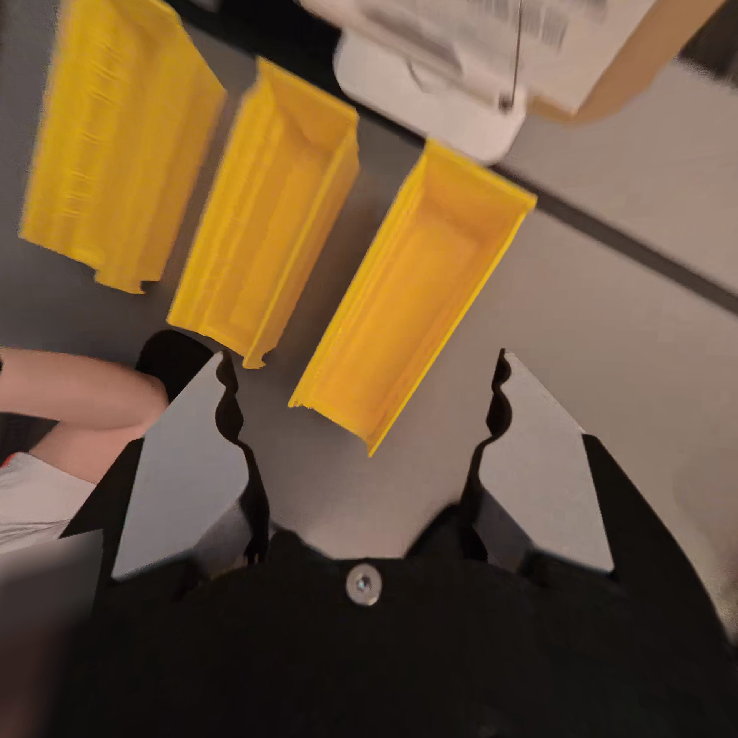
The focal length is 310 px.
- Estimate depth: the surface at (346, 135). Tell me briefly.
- Approximately 0.327 meters.
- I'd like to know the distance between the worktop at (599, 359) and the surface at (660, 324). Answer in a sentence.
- It's about 0.077 meters.
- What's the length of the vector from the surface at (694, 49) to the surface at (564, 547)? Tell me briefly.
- Close to 1.524 meters.
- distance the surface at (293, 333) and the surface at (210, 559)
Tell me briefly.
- approx 0.401 meters
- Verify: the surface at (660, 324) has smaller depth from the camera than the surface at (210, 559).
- no
